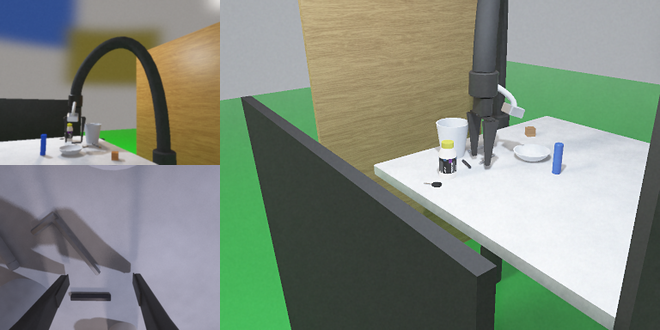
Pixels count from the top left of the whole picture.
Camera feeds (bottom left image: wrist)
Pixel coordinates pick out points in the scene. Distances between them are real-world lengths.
Operator: How far do you reckon point (x=119, y=265) is from point (x=32, y=272)?
Robot: The distance is about 10.0 centimetres.
Operator: How far does point (x=68, y=311) lie from the point of view of this shot?
Robot: Somewhere near 16.6 centimetres.
Operator: What's the range from the camera to point (x=32, y=272)?
Robot: It's 14.4 centimetres away.
Operator: What's the range from the camera to point (x=119, y=265)?
Robot: Close to 14.3 centimetres.
